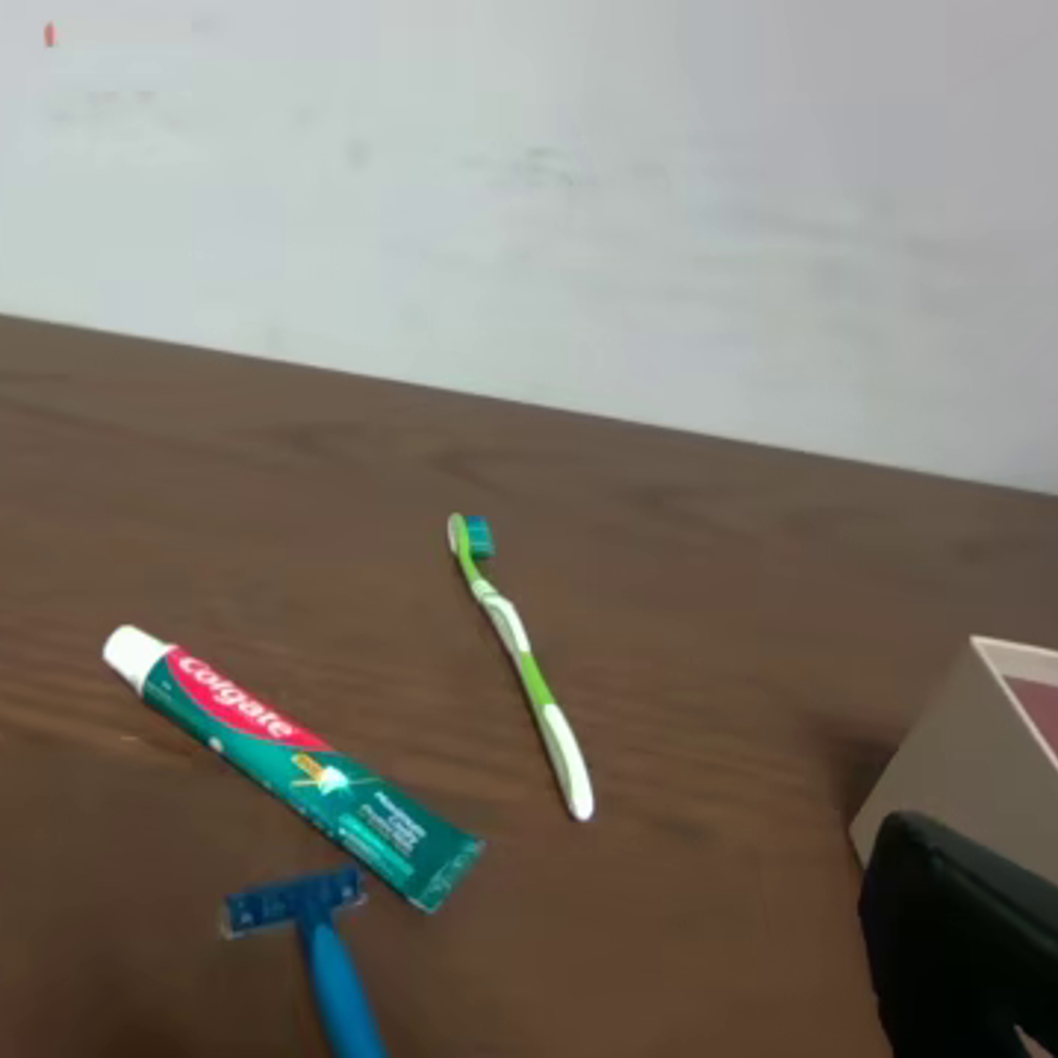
I'd like to know the width of the toothpaste tube at pixel (x=417, y=850). Use meters. Reply in plain English.
Answer:
Something like 0.022 m.
What's the span of the toothpaste tube at pixel (x=417, y=850) along its longest direction? Use meters. Reply in plain English.
Answer:
0.145 m end to end.
How far is the green toothbrush at pixel (x=470, y=531) from where the picture was taken? Use meters. Reply in plain English.
Answer:
Roughly 0.453 m from the viewpoint.
Find the distance between the toothpaste tube at pixel (x=417, y=850) and the camera. Use meters. Reply in plain English.
Answer:
About 0.292 m from the camera.
